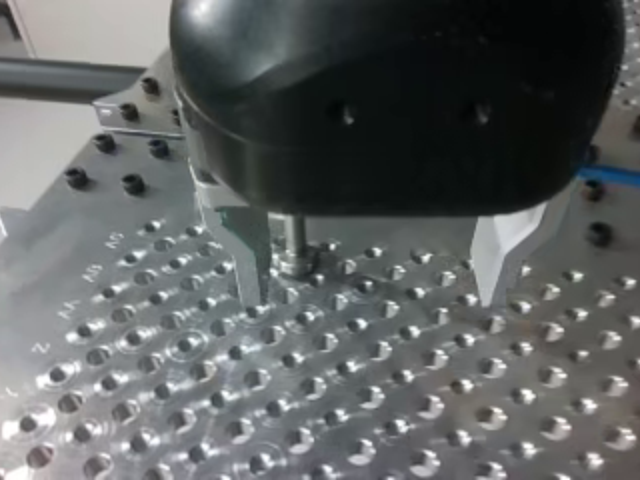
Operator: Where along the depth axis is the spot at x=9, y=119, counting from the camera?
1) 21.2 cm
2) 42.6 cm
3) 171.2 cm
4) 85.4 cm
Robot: 3
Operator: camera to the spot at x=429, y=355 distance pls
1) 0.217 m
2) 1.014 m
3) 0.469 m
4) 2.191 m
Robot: 1
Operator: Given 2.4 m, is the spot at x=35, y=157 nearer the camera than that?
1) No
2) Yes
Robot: 2
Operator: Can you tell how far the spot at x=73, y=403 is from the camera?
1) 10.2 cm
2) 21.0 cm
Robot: 2
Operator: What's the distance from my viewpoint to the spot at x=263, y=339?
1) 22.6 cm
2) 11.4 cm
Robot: 1
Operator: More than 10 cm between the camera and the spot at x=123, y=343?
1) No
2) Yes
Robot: 2
